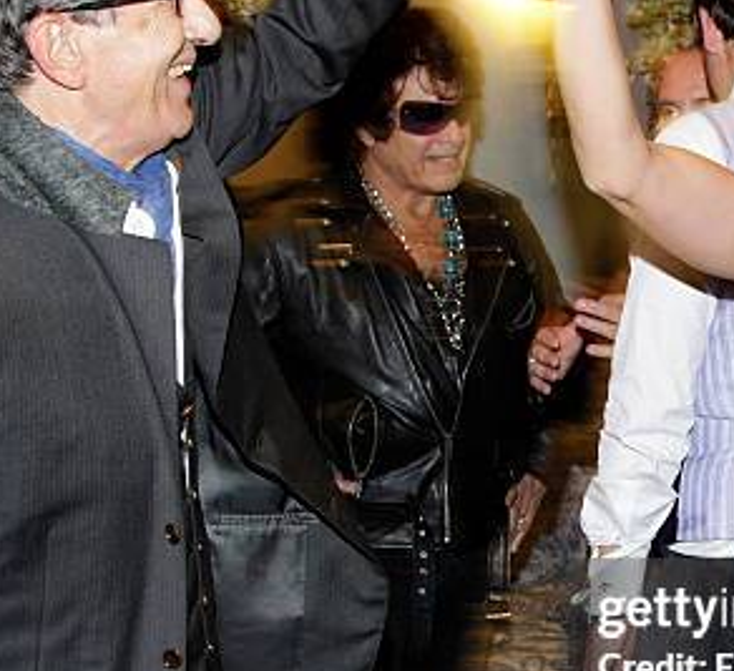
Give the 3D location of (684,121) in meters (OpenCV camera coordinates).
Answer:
(0.41, -0.27, 2.39)

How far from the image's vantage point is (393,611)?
9.88 feet

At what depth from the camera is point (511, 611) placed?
4.82m

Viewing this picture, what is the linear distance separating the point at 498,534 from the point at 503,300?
44 cm

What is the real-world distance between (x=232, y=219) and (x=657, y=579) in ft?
2.84

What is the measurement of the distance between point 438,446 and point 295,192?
483mm

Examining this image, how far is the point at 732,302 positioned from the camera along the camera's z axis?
2352 mm

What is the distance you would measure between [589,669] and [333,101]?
119cm

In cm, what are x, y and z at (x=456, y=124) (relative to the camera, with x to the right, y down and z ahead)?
(15, -36, 317)

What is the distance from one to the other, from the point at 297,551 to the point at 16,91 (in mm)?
527

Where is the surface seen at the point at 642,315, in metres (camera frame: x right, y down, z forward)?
(0.35, -0.03, 2.38)

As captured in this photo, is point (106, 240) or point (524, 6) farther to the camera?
point (524, 6)

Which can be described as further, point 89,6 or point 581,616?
point 581,616

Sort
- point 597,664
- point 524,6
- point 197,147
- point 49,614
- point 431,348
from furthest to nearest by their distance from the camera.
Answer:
point 524,6 > point 431,348 > point 597,664 > point 197,147 > point 49,614

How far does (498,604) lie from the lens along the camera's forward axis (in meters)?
3.70

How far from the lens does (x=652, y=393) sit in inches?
93.2

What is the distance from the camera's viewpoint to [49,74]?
1740 mm

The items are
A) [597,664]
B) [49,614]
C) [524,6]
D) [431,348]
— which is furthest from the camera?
[524,6]

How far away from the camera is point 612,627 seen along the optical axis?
2.38m

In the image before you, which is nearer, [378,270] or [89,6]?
[89,6]

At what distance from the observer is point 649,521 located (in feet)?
7.94

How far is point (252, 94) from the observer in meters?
2.09

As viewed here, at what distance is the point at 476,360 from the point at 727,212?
3.78 feet
